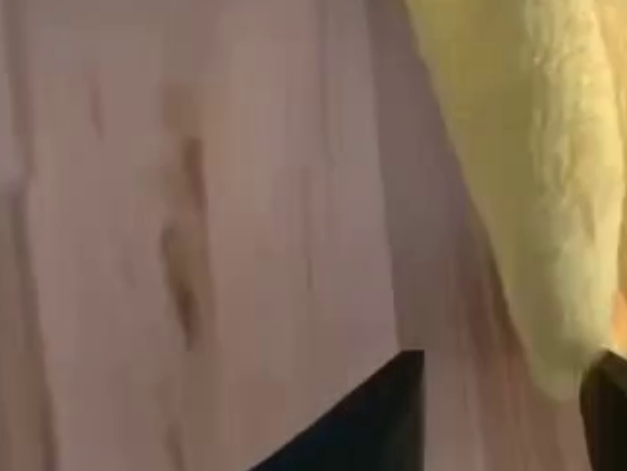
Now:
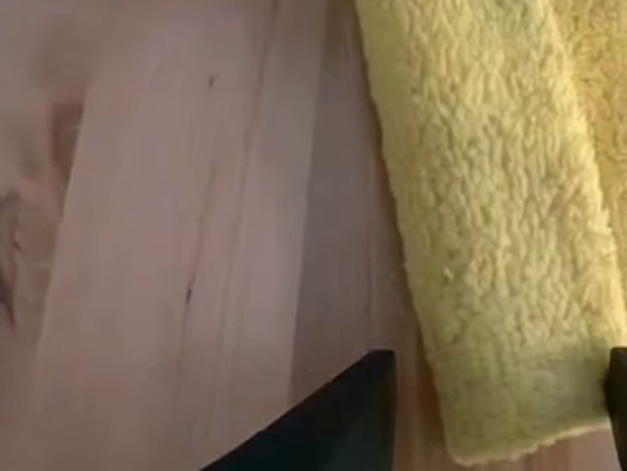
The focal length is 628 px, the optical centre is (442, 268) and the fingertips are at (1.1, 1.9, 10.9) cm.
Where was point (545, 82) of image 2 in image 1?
[564, 64]
